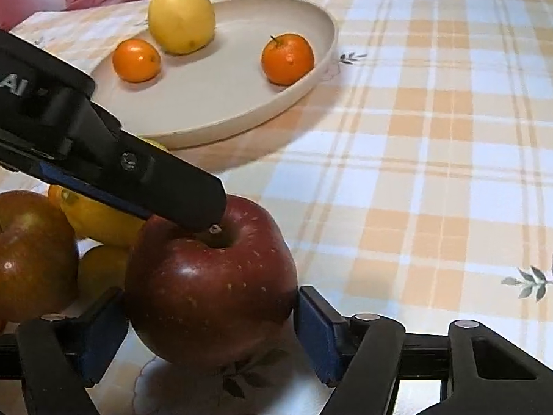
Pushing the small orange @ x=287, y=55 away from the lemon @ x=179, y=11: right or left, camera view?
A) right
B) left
A
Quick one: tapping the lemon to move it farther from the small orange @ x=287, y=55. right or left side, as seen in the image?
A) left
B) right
B
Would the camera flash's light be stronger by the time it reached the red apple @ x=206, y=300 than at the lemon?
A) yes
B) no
A
